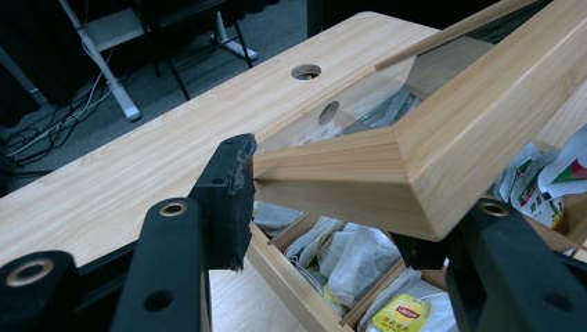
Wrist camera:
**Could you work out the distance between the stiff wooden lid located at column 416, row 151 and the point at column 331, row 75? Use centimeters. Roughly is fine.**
It's about 44 cm.

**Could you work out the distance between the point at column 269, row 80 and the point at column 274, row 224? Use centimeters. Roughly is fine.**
It's about 32 cm.

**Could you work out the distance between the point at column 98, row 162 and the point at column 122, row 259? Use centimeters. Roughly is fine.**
It's about 40 cm.

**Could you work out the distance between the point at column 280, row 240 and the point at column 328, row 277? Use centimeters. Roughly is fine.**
It's about 4 cm.

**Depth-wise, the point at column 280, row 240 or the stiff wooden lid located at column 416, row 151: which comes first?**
The stiff wooden lid located at column 416, row 151 is nearer the lens.

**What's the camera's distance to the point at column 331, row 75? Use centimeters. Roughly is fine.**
Roughly 48 cm.

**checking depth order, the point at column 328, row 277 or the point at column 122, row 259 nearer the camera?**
The point at column 122, row 259 is in front.

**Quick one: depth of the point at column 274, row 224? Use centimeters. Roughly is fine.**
The point at column 274, row 224 sits about 23 cm away.

